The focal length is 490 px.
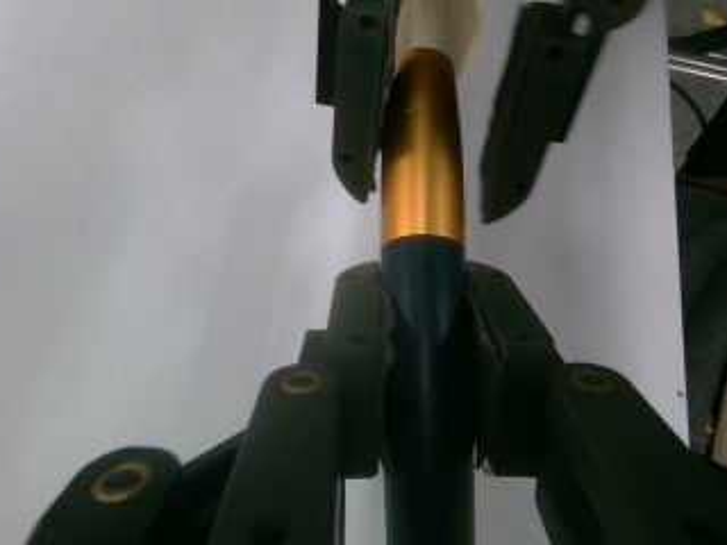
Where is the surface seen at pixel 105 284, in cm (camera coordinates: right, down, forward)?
(-8.4, 0.4, 16.2)

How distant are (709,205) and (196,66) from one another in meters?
0.292

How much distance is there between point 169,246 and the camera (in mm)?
170

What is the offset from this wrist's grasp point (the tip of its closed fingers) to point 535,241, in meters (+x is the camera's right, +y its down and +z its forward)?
(0.053, -0.019, 0.071)

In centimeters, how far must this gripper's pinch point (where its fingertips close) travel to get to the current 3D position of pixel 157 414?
8.9

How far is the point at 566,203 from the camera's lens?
7.59 inches

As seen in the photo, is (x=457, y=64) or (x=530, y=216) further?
(x=530, y=216)

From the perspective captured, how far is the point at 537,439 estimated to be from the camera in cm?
7.2

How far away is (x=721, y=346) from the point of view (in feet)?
0.776

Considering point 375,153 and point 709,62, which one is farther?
point 709,62

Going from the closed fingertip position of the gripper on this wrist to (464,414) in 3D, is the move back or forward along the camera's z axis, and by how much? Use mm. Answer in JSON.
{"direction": "back", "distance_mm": 35}

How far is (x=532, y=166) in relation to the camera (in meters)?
0.100

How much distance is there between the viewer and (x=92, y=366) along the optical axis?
0.153m

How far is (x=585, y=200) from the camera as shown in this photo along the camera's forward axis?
194mm

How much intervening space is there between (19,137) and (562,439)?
0.664ft

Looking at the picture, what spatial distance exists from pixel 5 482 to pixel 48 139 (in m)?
0.116

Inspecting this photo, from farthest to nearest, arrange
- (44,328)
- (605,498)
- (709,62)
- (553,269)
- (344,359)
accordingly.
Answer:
(709,62), (553,269), (44,328), (344,359), (605,498)

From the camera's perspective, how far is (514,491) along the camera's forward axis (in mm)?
151

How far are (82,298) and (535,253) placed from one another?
15.7 cm

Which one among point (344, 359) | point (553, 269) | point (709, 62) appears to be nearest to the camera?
point (344, 359)

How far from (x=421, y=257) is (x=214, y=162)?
0.415ft

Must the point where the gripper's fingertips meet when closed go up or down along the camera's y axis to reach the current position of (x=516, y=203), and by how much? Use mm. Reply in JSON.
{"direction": "up", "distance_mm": 23}

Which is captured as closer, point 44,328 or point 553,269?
point 44,328

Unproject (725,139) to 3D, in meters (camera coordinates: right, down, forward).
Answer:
(0.279, -0.102, 0.370)

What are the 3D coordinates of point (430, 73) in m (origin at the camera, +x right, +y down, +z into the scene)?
(0.013, -0.039, 0.095)

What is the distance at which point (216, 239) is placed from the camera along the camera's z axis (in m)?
0.172

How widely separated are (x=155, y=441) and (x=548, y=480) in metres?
0.118
